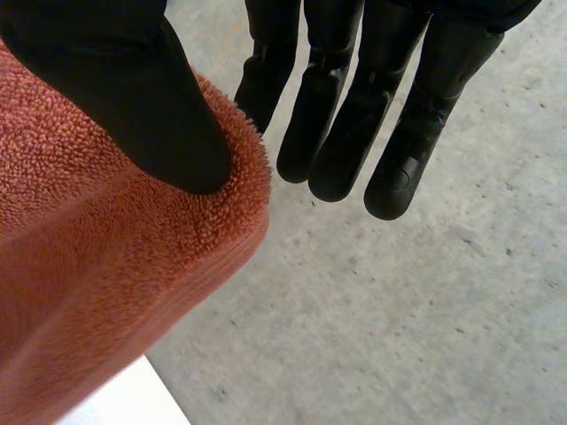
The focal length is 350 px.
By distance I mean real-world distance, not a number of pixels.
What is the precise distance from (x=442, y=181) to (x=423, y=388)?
34.7cm

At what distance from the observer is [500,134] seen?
2.025ft

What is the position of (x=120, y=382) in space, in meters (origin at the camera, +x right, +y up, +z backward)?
(-0.250, -0.271, -0.543)

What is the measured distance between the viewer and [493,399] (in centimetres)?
52.5

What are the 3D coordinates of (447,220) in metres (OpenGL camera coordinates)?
(0.289, -0.018, -0.601)

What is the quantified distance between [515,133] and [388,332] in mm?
415

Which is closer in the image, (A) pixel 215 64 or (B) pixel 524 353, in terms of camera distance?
(B) pixel 524 353

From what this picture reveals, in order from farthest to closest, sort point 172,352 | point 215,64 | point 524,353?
point 215,64, point 172,352, point 524,353

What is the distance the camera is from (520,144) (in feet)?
1.989

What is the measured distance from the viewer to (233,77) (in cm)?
76.8

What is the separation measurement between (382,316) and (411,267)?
97mm

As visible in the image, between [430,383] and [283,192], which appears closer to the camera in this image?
[430,383]

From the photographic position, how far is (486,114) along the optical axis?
0.631 metres

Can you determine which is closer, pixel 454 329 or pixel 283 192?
pixel 454 329

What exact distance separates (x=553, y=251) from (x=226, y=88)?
68.2cm

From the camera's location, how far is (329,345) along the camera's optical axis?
592 millimetres

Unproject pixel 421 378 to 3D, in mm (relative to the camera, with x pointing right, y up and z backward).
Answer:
(224, -269, -551)

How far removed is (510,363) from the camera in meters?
0.531

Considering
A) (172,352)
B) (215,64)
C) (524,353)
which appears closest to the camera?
(524,353)

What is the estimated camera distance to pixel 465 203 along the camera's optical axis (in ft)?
1.975

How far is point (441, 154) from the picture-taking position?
63.1cm

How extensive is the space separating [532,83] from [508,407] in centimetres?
54.9

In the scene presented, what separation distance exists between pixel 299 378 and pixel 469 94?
59.8 cm
